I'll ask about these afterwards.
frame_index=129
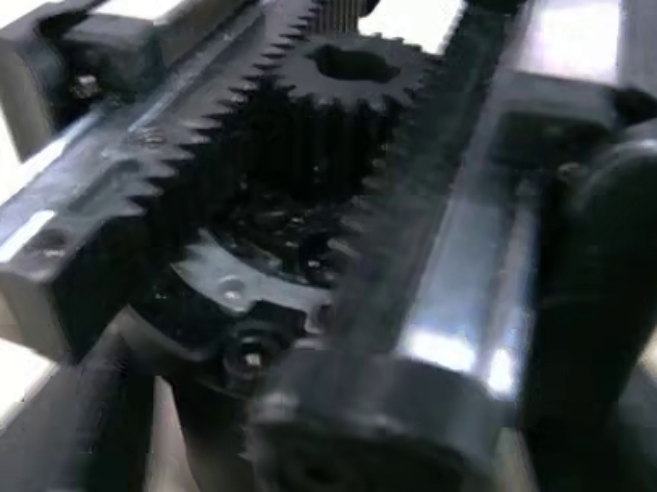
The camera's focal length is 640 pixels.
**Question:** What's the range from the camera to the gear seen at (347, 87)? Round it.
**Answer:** 3 inches

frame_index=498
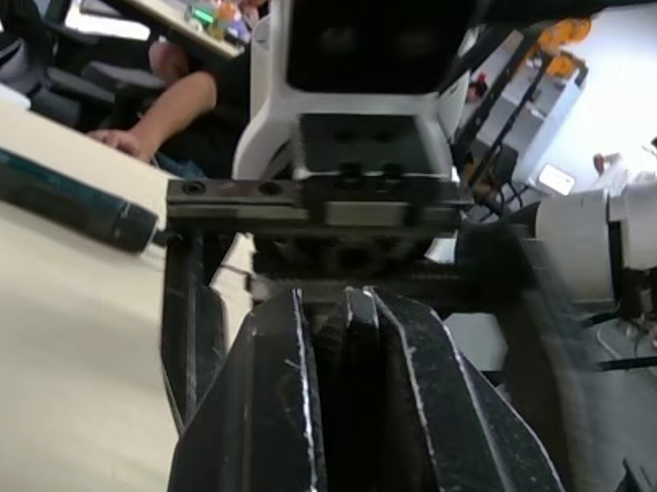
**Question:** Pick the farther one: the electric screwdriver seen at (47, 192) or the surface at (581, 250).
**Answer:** The electric screwdriver seen at (47, 192)

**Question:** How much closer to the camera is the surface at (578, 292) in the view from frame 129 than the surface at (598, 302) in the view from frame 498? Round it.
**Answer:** 11 inches

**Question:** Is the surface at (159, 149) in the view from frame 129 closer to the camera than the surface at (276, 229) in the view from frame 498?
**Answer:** Yes

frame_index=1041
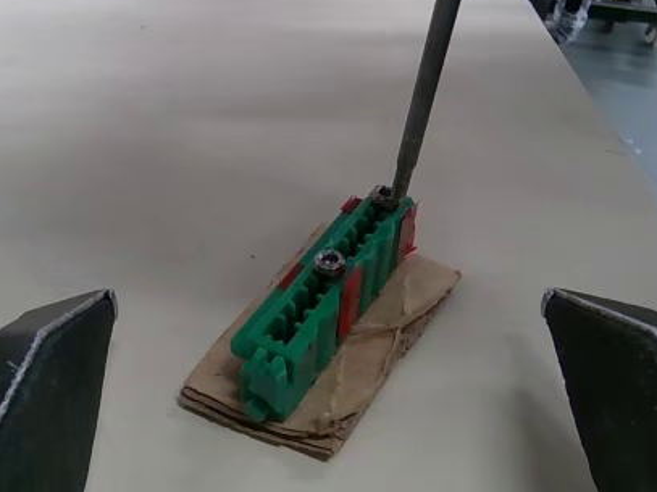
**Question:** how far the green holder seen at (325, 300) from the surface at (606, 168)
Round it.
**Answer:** 4 inches

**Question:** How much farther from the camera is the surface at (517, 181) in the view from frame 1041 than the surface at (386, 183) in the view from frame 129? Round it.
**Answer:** 4 inches

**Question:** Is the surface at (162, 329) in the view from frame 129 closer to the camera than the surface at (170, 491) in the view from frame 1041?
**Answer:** Yes

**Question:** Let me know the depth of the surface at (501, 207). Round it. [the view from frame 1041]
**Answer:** 6 inches

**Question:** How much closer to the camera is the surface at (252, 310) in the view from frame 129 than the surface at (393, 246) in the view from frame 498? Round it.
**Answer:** 4 inches

